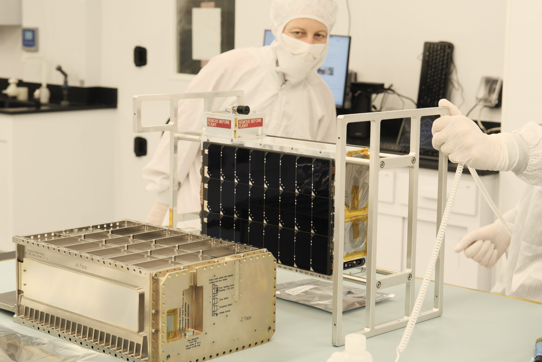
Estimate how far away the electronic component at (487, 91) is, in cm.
429.7
